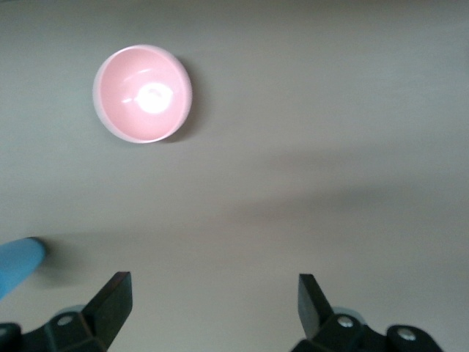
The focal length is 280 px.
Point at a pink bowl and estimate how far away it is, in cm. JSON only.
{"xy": [142, 91], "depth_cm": 44.6}
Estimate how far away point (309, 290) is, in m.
0.128
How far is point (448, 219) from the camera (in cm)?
49.1
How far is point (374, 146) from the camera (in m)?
0.468
